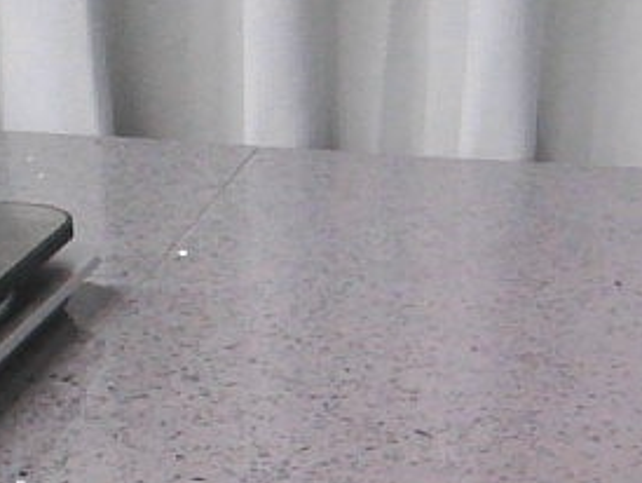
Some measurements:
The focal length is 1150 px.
The depth of the point at column 240, row 38 is 72.8 cm.
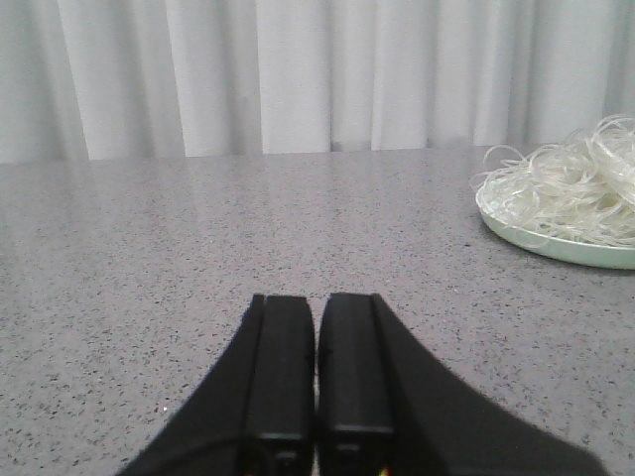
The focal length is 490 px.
The depth of the plate @ column 557, row 247 is 34.2 cm.
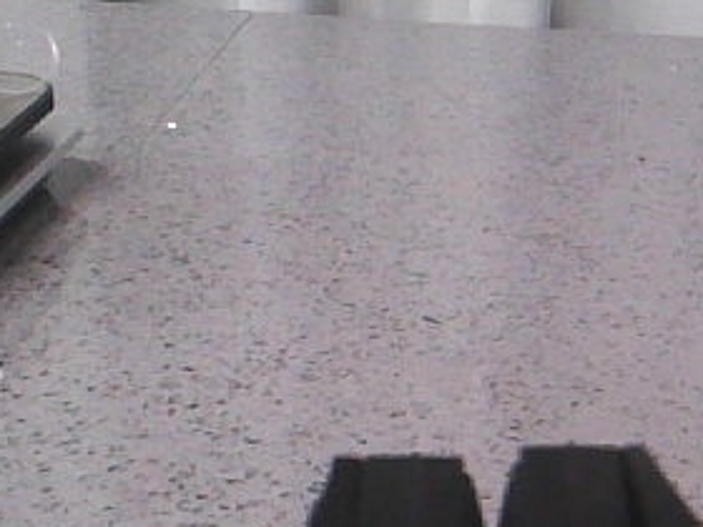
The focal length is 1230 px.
The depth of the point at column 586, row 370 is 33.8 cm.
